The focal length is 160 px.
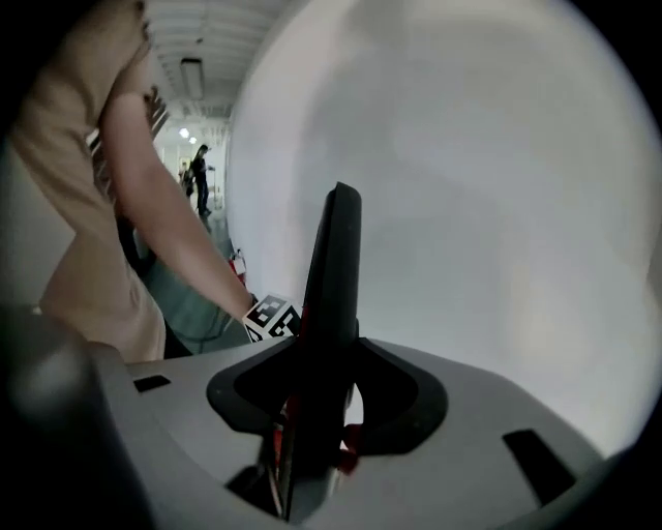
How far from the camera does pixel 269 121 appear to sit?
500 mm

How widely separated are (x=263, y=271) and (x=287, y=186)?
1.816 feet

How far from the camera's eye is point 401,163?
0.177m

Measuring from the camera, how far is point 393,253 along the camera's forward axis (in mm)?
215

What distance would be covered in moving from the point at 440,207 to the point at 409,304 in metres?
0.135

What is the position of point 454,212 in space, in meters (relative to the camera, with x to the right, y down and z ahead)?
(0.136, -0.055, 0.143)

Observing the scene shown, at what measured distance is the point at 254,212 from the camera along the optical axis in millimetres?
799

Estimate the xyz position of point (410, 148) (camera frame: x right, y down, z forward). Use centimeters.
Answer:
(10.0, -14.6, 16.3)

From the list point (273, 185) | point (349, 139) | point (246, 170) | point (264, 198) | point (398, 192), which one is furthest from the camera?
point (246, 170)

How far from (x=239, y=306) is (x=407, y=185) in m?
0.321

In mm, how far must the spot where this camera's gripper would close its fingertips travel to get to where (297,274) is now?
385

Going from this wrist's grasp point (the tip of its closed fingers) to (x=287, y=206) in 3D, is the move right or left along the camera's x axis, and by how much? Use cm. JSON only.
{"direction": "left", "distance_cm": 13.3}

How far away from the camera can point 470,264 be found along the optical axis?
13.9cm

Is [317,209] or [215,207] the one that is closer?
[317,209]

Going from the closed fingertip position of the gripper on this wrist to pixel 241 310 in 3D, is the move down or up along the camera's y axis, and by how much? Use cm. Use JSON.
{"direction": "down", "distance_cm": 3.1}

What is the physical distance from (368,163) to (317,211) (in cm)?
16.1

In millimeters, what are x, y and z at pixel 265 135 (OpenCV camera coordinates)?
(-296, -566, 551)

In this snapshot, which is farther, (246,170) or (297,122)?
(246,170)

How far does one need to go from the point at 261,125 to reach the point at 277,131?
0.955ft

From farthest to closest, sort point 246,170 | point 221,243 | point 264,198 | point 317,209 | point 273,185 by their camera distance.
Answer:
point 221,243, point 246,170, point 264,198, point 273,185, point 317,209

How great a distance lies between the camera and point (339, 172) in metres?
0.267

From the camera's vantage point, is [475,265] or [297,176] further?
[297,176]

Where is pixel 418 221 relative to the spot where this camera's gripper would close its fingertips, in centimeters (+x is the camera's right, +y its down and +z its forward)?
(11.6, -10.5, 7.2)

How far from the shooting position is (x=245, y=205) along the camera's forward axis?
1.004 m

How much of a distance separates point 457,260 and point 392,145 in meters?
0.173

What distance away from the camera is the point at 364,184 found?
0.231 meters

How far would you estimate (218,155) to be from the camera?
3.170 m
